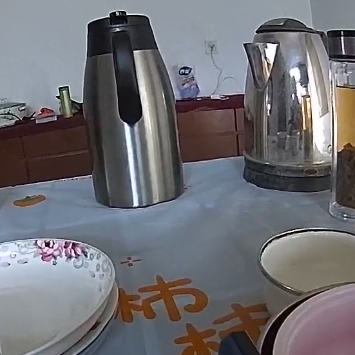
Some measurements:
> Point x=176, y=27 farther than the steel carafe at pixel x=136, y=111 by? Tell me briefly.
79.7 in farther.
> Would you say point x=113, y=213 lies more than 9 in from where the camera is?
yes
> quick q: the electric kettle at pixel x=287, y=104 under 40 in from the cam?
yes
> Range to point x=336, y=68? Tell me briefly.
Close to 16.6 in.
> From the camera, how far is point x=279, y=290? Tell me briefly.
Close to 9.4 in.
